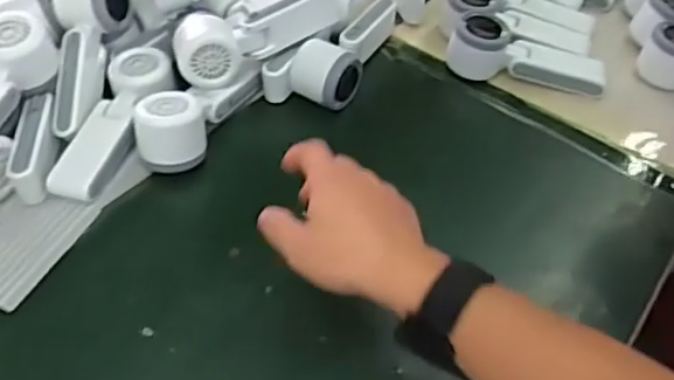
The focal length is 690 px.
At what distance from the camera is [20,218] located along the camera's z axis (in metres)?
0.59

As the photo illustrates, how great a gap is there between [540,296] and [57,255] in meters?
0.43

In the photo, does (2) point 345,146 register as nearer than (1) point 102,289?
No

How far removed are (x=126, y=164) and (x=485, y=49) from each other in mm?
365

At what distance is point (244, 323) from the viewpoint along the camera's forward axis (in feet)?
1.71

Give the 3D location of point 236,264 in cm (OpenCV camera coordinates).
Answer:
(-7.9, 5.9, 55.4)

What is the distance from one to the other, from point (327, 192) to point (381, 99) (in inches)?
11.97

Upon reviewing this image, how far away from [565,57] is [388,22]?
19.5 centimetres

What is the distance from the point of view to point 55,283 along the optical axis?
21.34 inches

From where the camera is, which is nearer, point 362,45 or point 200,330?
point 200,330

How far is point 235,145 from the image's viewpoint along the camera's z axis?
66.4cm

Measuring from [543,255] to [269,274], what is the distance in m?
0.28

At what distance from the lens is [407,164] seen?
2.363 ft

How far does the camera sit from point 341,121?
2.268 feet

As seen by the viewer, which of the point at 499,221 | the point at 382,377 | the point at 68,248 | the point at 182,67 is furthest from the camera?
the point at 499,221

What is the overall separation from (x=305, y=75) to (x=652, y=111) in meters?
0.37

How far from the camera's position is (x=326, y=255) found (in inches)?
17.13

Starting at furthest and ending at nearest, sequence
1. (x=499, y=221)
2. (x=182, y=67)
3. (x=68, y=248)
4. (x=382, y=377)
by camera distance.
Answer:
1. (x=499, y=221)
2. (x=182, y=67)
3. (x=68, y=248)
4. (x=382, y=377)

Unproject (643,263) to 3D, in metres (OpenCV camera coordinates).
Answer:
(0.274, 0.066, 0.603)

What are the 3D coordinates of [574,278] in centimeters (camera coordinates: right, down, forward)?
(22.4, 8.3, 64.1)

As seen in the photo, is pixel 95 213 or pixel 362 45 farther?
pixel 362 45

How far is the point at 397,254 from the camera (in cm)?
40.6

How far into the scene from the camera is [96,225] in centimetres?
58.4
